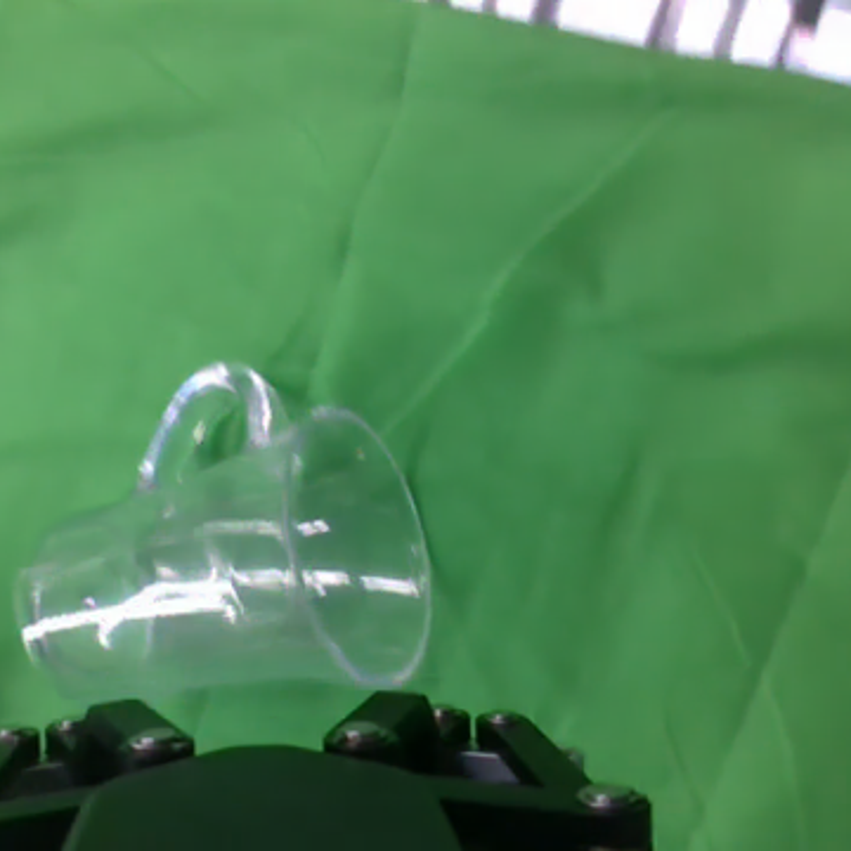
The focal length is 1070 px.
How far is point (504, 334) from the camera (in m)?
0.37
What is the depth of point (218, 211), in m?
0.42
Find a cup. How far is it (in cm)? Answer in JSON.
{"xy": [247, 577], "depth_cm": 32.9}
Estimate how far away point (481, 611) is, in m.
0.38
